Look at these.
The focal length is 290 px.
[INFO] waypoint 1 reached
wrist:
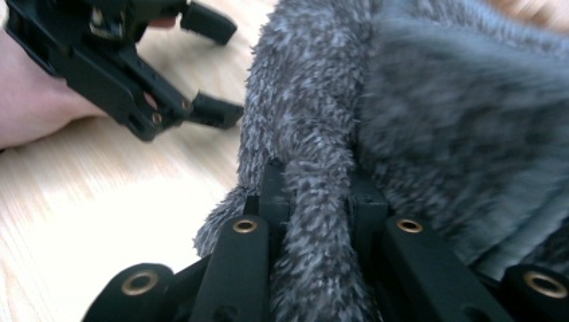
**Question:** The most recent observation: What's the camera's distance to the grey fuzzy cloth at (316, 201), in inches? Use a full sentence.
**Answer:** The grey fuzzy cloth at (316, 201) is at a depth of 3.0 inches.

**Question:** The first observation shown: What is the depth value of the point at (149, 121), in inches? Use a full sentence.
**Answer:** The point at (149, 121) has a depth from the camera of 6.4 inches.

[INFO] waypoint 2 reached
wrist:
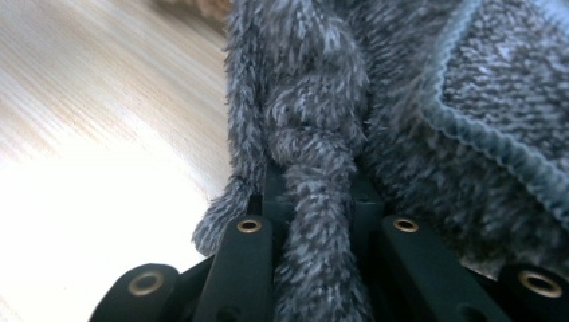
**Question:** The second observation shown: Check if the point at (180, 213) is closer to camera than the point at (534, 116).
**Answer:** no

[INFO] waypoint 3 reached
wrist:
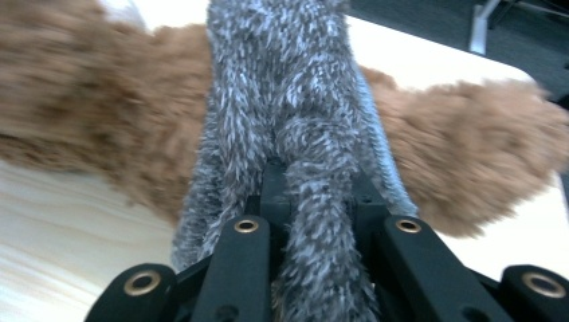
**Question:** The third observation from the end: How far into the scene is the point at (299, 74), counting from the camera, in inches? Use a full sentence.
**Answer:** The distance from the camera to the point at (299, 74) is 4.1 inches.

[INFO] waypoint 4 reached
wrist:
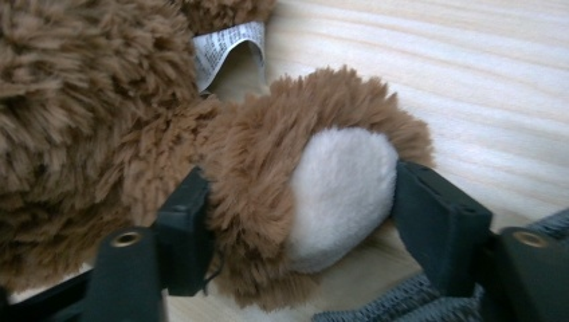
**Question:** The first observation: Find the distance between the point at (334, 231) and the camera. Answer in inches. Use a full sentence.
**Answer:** The depth of the point at (334, 231) is 2.8 inches.

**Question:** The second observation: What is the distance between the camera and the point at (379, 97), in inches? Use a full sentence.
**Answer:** Looking through the camera, the point at (379, 97) is about 3.5 inches away.

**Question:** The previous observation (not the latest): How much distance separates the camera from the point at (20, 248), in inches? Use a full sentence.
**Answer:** In camera coordinates, the point at (20, 248) has a depth of 7.2 inches.

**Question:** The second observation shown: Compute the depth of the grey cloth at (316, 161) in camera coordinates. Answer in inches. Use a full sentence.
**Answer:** From the lens, the grey cloth at (316, 161) is about 3.3 inches away.

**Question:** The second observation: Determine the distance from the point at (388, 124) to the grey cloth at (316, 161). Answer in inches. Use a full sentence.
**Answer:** Measured in 3D, the distance from the point at (388, 124) to the grey cloth at (316, 161) is 1.0 inches.

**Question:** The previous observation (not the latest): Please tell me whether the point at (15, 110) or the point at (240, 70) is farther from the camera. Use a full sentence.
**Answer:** Between the point at (15, 110) and the point at (240, 70), the more distant from the lens is the point at (15, 110).

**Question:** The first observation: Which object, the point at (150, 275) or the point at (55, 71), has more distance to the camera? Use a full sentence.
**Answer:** Between the point at (150, 275) and the point at (55, 71), the more distant from the lens is the point at (55, 71).

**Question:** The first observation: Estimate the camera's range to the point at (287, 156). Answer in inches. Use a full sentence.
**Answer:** The point at (287, 156) is at a depth of 3.7 inches.

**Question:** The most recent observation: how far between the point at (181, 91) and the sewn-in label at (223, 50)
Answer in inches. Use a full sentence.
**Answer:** The Euclidean distance from the point at (181, 91) to the sewn-in label at (223, 50) measures 1.9 inches.

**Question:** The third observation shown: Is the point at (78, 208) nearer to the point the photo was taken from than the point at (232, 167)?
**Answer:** no

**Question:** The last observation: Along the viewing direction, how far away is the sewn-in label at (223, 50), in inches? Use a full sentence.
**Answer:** Looking through the camera, the sewn-in label at (223, 50) is about 5.6 inches away.

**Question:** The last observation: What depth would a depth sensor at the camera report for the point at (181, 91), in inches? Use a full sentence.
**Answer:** The scene depth at the point at (181, 91) is 4.1 inches.

